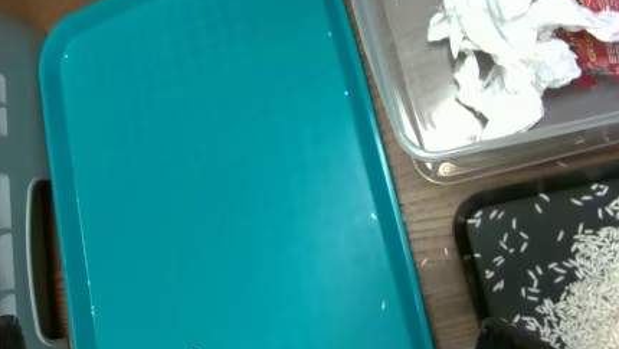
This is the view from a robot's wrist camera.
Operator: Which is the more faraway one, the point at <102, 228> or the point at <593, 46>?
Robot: point at <102, 228>
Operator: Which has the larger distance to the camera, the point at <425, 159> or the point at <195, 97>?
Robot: point at <195, 97>
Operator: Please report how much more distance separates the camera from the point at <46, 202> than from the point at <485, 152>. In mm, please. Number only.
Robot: 109
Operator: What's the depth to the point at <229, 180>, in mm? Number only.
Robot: 387
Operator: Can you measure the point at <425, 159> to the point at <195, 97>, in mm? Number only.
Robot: 204
